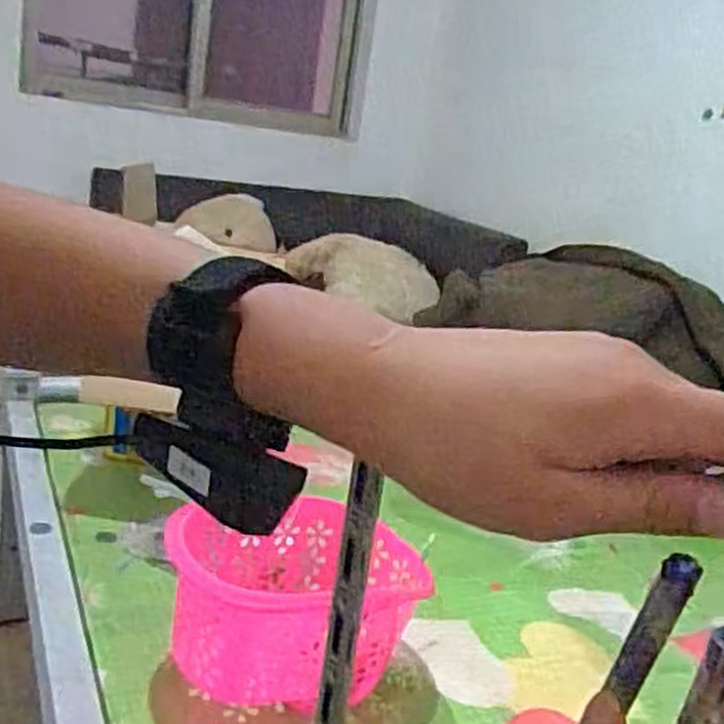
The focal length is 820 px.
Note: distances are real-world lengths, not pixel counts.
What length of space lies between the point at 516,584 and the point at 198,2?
1.831m

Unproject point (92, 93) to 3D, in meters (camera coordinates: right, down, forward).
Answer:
(-0.711, -0.709, 2.182)

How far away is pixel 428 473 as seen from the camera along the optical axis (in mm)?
273

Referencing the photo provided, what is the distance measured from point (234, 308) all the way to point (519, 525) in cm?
12.7

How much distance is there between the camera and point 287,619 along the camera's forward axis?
689 millimetres

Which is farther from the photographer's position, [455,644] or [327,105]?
[327,105]

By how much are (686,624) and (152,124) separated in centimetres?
198.7

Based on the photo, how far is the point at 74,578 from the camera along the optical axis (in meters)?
0.908

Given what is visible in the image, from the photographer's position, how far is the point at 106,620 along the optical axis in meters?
0.843

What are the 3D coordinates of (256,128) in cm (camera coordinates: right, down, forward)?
(-32.1, -71.3, 251.0)

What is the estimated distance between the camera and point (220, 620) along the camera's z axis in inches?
27.54

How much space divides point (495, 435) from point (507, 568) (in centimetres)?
88.8

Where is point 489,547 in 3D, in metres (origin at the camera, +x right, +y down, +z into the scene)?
(0.180, 0.260, 1.149)

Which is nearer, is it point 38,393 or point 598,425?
point 598,425

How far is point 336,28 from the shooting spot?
2.457m

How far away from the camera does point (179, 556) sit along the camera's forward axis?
72.5cm

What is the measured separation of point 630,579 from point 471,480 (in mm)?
908

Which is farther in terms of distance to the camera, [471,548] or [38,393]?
[38,393]

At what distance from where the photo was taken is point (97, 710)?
718 mm

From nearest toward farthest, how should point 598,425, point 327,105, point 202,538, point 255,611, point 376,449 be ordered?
point 598,425 < point 376,449 < point 255,611 < point 202,538 < point 327,105

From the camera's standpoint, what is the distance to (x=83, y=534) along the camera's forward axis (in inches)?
38.80

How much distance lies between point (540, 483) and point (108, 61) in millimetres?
2335

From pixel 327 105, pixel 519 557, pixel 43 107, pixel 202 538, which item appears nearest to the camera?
pixel 202 538
